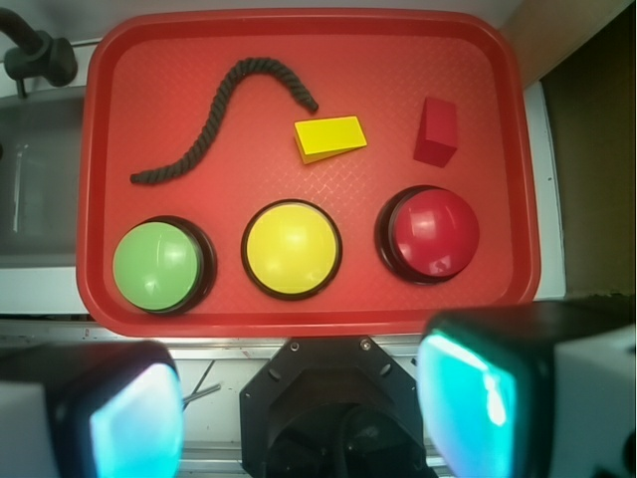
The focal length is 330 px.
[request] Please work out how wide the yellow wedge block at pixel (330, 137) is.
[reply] 3.3 cm
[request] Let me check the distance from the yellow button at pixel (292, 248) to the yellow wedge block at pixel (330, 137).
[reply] 10.6 cm
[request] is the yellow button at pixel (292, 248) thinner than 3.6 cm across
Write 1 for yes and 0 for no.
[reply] 0
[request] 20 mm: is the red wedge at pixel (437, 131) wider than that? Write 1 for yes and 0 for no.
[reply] 1
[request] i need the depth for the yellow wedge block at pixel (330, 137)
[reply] 28.6 cm
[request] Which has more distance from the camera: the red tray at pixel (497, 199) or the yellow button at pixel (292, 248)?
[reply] The red tray
